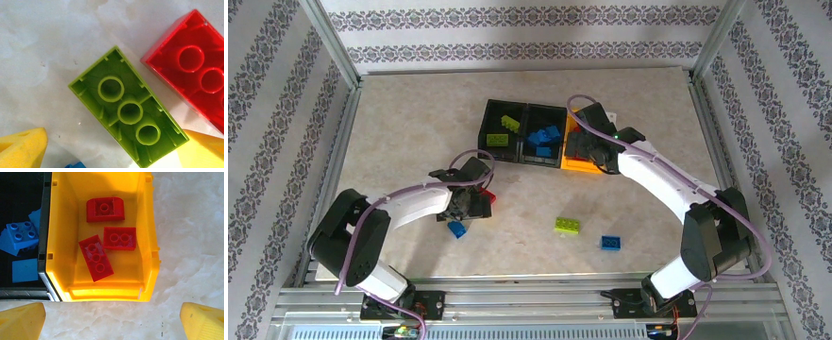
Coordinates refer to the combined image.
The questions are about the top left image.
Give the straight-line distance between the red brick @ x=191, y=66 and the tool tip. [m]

Approx. 0.064 metres.

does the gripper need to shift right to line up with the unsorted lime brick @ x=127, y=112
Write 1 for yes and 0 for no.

1

